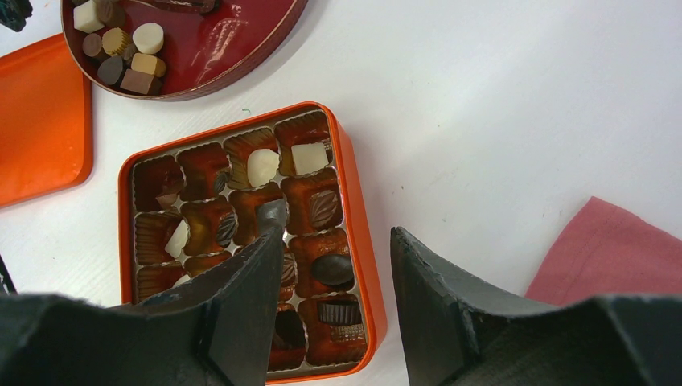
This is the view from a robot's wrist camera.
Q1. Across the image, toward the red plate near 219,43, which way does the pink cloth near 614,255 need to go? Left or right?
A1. Left

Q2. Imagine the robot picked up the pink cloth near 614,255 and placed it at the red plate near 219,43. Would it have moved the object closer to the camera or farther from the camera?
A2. Farther

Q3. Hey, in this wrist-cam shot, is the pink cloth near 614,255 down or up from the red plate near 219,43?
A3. Down

